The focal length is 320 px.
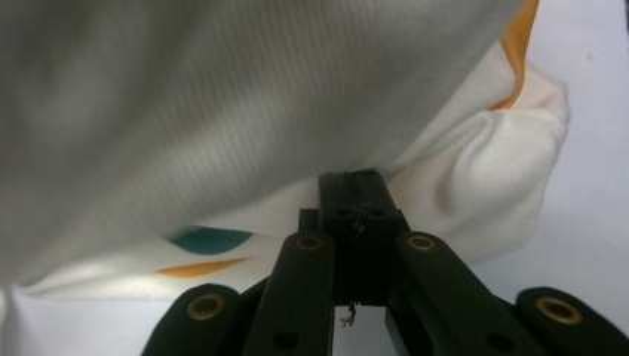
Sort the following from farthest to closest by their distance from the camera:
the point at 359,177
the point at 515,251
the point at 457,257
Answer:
the point at 515,251 → the point at 359,177 → the point at 457,257

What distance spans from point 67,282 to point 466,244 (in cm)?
16.1

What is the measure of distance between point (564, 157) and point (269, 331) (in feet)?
0.478

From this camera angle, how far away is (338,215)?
3.14 inches

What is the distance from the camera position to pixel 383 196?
8.8cm

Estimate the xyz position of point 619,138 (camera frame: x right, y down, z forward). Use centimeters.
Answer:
(12.9, -1.6, 13.6)

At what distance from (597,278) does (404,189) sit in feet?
0.244

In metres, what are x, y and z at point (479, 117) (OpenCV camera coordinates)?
(0.062, -0.022, 0.120)

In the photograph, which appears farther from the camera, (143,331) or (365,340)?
(143,331)

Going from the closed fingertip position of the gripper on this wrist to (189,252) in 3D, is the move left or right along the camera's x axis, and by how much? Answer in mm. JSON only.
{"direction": "left", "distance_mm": 54}

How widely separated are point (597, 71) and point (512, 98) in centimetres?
7.3

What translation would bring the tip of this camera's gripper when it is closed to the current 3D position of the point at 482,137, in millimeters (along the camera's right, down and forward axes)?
(52, -21, 4)

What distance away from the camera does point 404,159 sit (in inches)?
4.33

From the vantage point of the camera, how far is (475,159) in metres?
0.113

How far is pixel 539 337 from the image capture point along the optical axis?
52 millimetres

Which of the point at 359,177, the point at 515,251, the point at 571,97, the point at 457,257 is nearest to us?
the point at 457,257

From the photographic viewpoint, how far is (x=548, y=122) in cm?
11.5

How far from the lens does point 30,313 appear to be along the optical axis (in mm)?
136

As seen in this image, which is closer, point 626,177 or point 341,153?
point 341,153

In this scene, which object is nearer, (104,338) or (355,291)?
(355,291)

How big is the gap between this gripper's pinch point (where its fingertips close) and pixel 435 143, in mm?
42

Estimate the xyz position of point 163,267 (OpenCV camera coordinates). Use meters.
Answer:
(-0.059, 0.036, 0.127)

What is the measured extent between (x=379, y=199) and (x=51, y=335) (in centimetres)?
14.4

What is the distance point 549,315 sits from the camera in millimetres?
54

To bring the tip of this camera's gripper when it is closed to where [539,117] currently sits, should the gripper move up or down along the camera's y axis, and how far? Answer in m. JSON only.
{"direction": "up", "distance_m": 0.028}

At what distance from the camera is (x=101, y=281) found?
0.132 m
